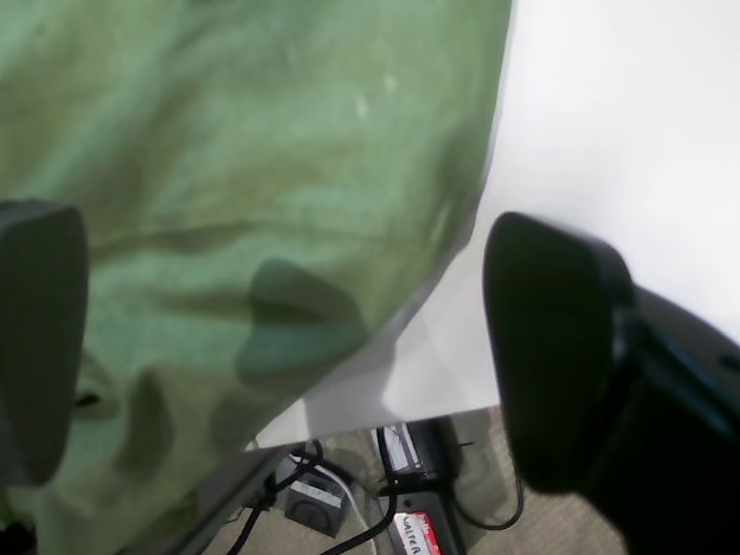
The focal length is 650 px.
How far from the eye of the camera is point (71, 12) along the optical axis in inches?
7.58

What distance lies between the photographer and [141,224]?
0.20 metres

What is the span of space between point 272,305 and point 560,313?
0.11 m

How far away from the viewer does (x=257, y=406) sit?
0.611 feet

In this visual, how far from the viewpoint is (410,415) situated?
7.42 inches

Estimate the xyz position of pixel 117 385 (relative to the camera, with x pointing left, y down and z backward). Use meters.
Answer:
(0.077, 0.033, -0.190)

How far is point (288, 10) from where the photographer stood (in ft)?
0.57

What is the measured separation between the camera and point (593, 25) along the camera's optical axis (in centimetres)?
16.0

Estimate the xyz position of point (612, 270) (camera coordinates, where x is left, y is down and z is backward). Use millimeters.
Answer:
(-28, -1, -80)

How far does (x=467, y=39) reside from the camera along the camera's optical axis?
163 mm

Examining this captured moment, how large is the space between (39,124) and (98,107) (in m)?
0.03

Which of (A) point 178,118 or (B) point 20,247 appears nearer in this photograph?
(B) point 20,247

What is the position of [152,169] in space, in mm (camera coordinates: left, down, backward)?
(67, -33, -194)

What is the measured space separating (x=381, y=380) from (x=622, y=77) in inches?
3.81

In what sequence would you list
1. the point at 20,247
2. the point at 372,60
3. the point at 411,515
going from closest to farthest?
the point at 20,247 < the point at 372,60 < the point at 411,515

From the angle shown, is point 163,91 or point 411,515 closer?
point 163,91

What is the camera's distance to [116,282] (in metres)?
0.20

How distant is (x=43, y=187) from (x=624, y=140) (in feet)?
0.57

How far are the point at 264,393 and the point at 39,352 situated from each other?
0.350 feet

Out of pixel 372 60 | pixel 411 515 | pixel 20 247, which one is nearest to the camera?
pixel 20 247

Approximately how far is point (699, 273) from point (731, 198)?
0.059ft

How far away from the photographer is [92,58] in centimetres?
19.4

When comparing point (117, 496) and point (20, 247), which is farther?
point (117, 496)
